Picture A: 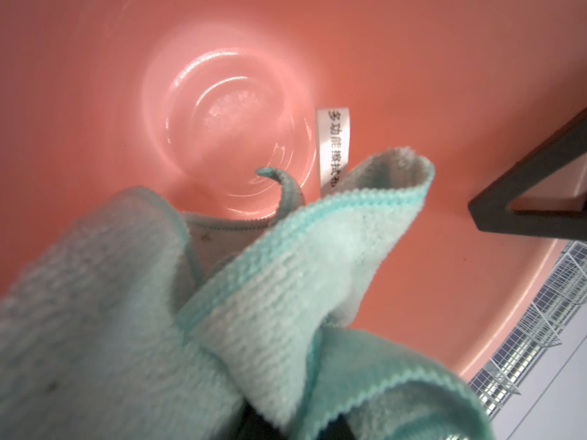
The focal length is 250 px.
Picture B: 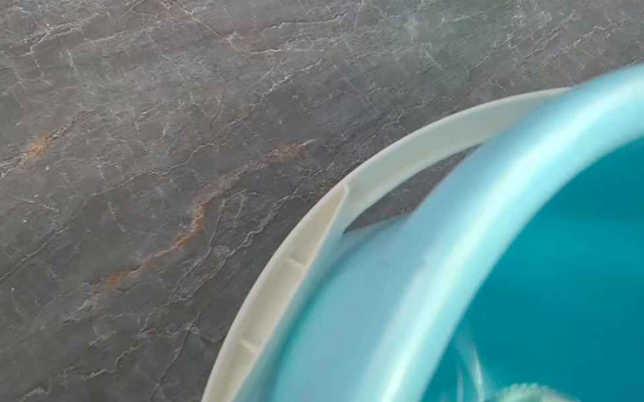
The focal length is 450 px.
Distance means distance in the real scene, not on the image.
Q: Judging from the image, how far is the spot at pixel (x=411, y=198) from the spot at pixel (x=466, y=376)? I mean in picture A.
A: The distance is about 9.8 cm.
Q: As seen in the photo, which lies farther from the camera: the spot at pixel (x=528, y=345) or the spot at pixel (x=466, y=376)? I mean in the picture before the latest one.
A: I'd go with the spot at pixel (x=528, y=345).
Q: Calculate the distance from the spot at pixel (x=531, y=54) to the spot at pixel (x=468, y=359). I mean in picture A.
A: 12.4 cm or so.
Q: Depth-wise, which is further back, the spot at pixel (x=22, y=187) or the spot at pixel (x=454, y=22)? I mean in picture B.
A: It would be the spot at pixel (x=454, y=22).
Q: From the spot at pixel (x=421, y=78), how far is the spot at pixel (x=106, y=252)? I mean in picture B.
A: The distance is about 26.7 cm.
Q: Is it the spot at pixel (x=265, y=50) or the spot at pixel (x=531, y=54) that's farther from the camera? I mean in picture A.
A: It would be the spot at pixel (x=265, y=50).
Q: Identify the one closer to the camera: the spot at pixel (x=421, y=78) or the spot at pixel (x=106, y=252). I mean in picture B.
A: It looks like the spot at pixel (x=106, y=252) is nearer.
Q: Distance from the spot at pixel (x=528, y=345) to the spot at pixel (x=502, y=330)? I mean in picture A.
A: Roughly 61.0 cm in a straight line.
